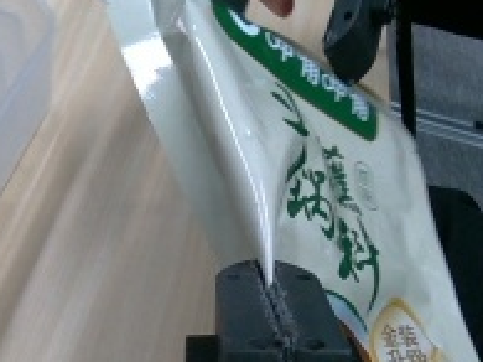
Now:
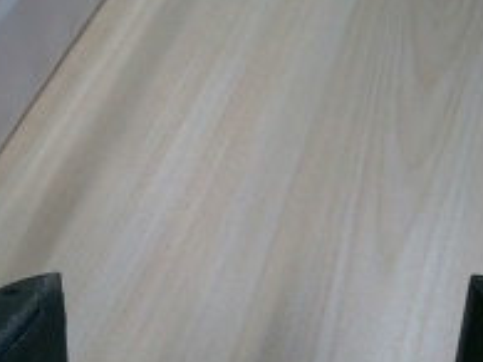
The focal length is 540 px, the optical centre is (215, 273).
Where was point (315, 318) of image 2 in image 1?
out of view
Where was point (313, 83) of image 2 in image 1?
[168, 263]
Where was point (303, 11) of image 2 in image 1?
[157, 199]
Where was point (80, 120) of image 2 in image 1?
out of view
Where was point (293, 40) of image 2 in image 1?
[150, 227]
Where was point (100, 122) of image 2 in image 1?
out of view
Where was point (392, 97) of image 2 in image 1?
hidden
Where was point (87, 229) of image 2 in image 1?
out of view
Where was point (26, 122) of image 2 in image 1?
out of view
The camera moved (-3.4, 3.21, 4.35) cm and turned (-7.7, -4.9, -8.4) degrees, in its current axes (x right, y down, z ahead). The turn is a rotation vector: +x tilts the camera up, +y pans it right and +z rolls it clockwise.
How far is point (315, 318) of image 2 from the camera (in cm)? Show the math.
Match in image 1: out of view, so can't triangulate
Estimated depth ≈ 15.8 cm
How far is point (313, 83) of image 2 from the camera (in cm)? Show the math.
Match in image 1: (168, 263)
Lens distortion: small
Without the rotation = (168, 263) rotated by (7.7, 4.9, 8.4) degrees = (221, 187)
Parallax in y = 187 - 83 = 104 px
Pixels from centre = 187 - 273 = -86 px
Depth = (focal length × move down - pixels from centre × move ahead) / parallax = (540 × 3.21 - (-86) × 4.35) / 104 = (1733.4 - (-374.1)) / 104 = 2107.5 / 104 = 20.3 cm
